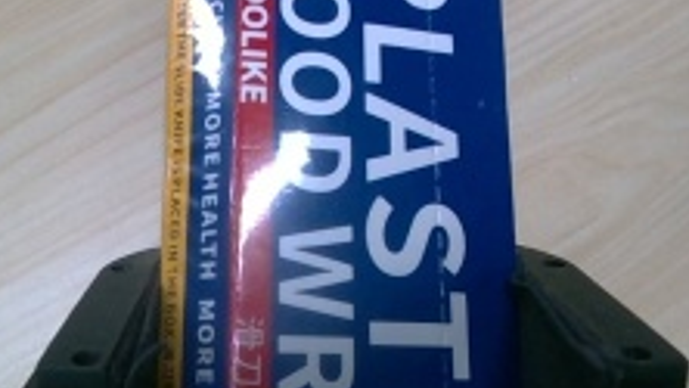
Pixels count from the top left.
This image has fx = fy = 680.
- the spot at pixel (566, 218) camera depth (centimetres): 26
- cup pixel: Not in this picture
- farther from viewpoint the spot at pixel (7, 342) vs the spot at pixel (432, 299): spot at pixel (7, 342)
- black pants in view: Nope
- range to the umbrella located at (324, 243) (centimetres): Not in this picture
